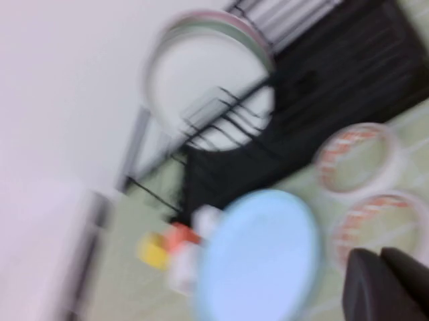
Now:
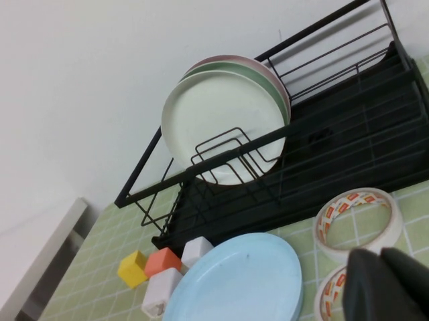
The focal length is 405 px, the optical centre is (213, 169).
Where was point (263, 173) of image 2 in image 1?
[259, 131]
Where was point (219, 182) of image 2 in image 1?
[218, 149]
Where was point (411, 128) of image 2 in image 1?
[396, 51]
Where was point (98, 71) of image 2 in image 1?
[71, 61]
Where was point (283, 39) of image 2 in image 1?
out of view
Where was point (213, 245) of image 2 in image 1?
[223, 212]
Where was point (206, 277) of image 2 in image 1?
[222, 244]
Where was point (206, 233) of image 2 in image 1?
[213, 202]
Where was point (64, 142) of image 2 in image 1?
[57, 140]
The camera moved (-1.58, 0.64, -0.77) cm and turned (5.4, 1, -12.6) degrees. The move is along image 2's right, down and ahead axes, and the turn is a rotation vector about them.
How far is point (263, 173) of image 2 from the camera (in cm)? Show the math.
In image 1: (259, 131)
Lens distortion: small
Corrected for the turn = (259, 131) rotated by (-5.4, -1, 12.6) degrees = (255, 179)
Shift in x = 255 - 263 = -8 px, too small to triangulate
Estimated depth ≈ 61.0 cm
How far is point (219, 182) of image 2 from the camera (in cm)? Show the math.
In image 1: (218, 149)
Lens distortion: small
Corrected for the turn = (218, 149) rotated by (-5.4, -1, 12.6) degrees = (211, 188)
Shift in x = 211 - 219 = -8 px, too small to triangulate
Estimated depth ≈ 64.1 cm
